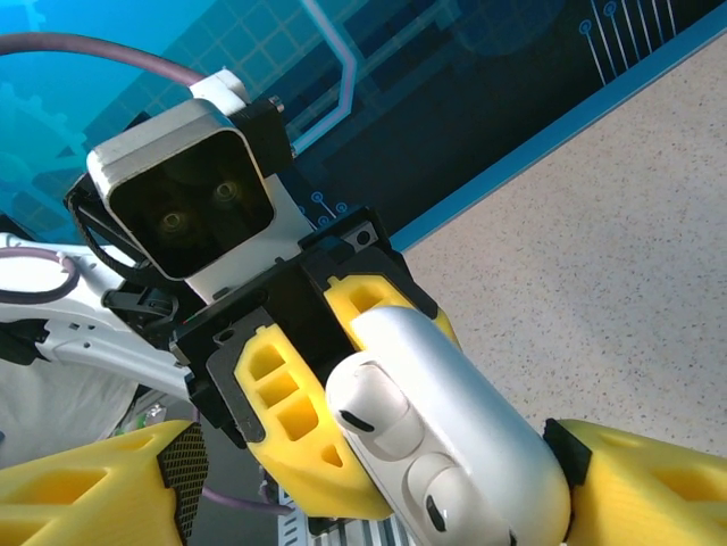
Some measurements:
- Looking at this frame, how far are the fingertips from the earbud @ [367, 404]?
- Roughly 1 cm
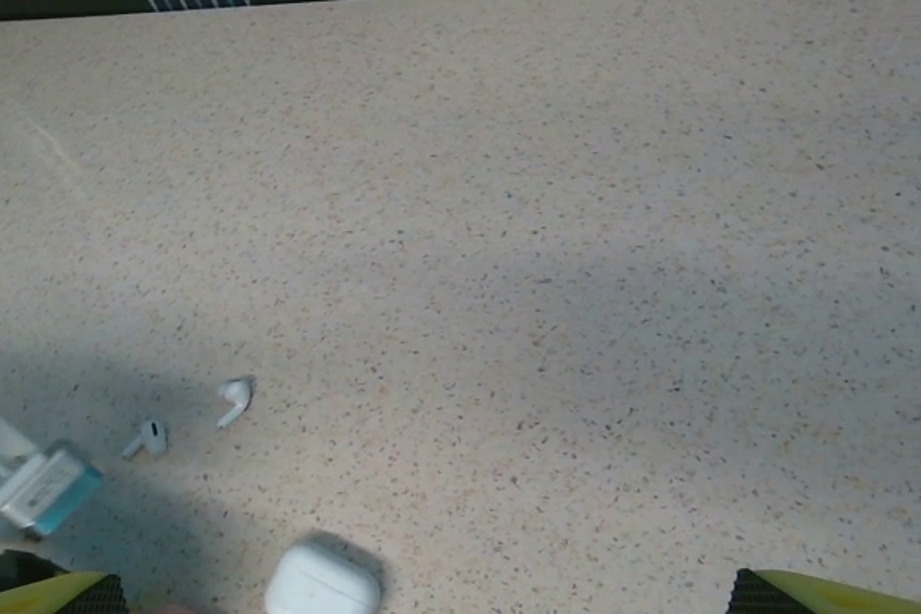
- Looking at this frame, how far are the fingertips from the white stemmed earbud @ [236, 391]?
- Roughly 32 cm
